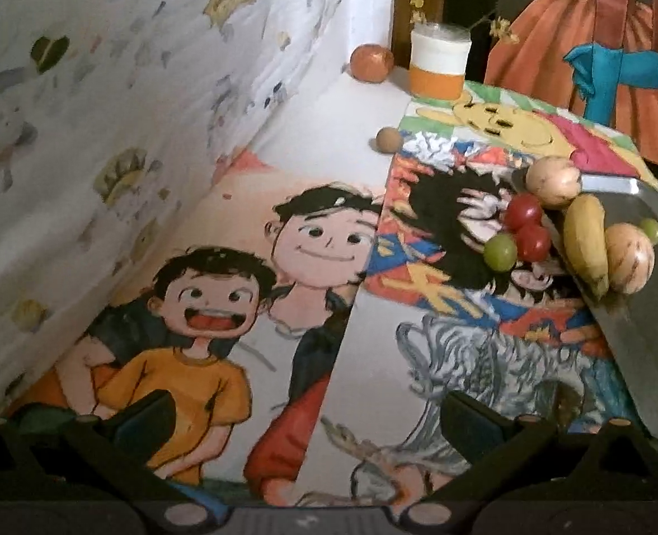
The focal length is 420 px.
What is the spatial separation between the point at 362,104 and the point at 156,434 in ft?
1.571

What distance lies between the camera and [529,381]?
0.207 meters

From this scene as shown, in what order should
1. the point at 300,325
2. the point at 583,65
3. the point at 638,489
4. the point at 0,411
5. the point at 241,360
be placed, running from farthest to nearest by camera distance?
the point at 583,65 > the point at 300,325 > the point at 241,360 > the point at 0,411 > the point at 638,489

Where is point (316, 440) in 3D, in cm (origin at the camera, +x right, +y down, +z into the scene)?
(-0.5, 7.9, 17.9)

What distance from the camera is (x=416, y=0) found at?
47.2 centimetres

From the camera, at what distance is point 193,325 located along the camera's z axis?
0.739 feet

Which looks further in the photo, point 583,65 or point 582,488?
point 583,65

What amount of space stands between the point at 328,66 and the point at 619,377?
0.515 m

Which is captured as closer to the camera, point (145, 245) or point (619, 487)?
point (619, 487)

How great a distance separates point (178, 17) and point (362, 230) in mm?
193

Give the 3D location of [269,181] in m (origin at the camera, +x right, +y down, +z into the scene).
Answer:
(-0.049, -0.072, 0.339)

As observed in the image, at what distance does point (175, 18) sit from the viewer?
176 mm

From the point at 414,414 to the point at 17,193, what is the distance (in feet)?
0.658

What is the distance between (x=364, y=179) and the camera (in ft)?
1.178

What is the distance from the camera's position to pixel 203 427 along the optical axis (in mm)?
179

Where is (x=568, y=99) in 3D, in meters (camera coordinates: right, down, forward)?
(0.518, -0.369, 0.734)

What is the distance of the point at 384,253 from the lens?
11.05 inches

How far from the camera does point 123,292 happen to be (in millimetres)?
230

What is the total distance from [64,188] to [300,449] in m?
0.155

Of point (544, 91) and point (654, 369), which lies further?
point (544, 91)

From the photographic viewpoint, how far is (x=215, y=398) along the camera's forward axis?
19.2 cm

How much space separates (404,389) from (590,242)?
17.0 centimetres

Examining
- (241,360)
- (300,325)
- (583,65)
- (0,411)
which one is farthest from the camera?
(583,65)
